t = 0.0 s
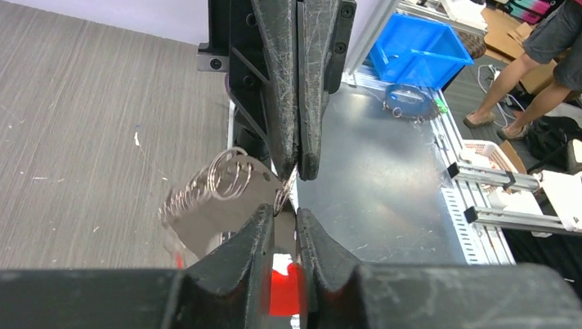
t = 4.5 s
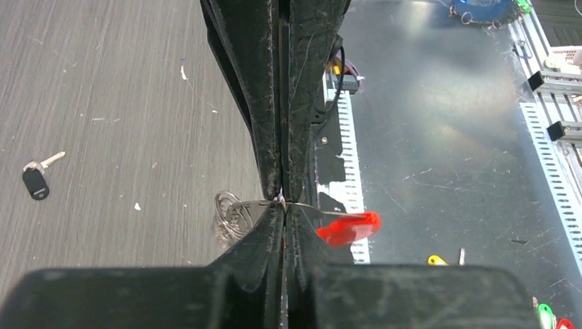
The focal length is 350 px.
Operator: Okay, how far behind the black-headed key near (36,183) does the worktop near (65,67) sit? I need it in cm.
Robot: 8.4 centimetres
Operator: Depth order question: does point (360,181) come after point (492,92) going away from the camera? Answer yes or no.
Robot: No
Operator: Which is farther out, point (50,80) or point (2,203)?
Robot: Point (50,80)
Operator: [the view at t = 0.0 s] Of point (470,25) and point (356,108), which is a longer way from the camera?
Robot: Point (470,25)
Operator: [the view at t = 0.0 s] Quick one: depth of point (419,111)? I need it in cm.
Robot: 89.2 centimetres
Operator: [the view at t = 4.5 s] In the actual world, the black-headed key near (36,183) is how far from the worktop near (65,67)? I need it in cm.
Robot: 19.7 centimetres
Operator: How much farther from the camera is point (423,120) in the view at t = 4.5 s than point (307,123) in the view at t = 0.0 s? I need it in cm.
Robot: 48.3 centimetres
